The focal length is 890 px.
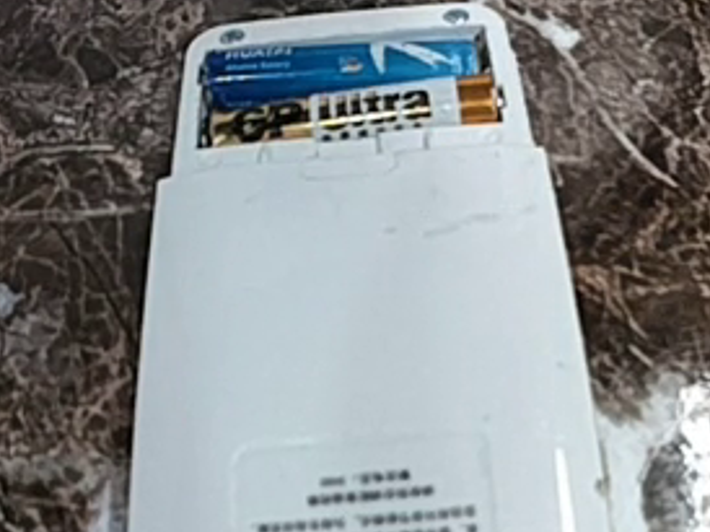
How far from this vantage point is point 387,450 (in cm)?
9.7

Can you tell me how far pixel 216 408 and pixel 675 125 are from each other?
0.302ft

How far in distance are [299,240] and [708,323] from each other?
6.1cm

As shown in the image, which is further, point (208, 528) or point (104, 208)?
point (104, 208)

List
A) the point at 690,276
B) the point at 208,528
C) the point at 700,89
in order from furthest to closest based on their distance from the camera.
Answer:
1. the point at 700,89
2. the point at 690,276
3. the point at 208,528

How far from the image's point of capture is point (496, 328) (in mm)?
105

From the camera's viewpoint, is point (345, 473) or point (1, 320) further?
point (1, 320)

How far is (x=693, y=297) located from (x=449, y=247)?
0.138ft

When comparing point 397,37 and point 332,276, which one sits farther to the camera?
point 397,37

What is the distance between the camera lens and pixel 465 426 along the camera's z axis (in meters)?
0.098

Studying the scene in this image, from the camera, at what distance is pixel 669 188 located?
13.8cm

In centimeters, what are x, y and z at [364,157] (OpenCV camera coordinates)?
(0.1, -1.5, 12.1)

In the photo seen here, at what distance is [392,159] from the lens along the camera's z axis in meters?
0.121

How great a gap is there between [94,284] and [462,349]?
6.1 cm

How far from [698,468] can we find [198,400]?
0.067 m

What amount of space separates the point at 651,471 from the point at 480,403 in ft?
0.102

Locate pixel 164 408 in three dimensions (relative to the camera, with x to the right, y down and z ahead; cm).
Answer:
(-2.3, 1.7, 10.3)

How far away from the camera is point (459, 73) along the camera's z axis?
0.133m

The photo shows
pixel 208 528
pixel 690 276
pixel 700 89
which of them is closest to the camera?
pixel 208 528

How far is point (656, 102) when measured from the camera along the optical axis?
0.148 meters

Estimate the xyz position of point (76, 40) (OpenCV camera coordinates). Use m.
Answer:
(-0.053, -0.044, 0.163)

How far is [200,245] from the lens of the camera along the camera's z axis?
0.116 metres

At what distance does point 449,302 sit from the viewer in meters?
0.107
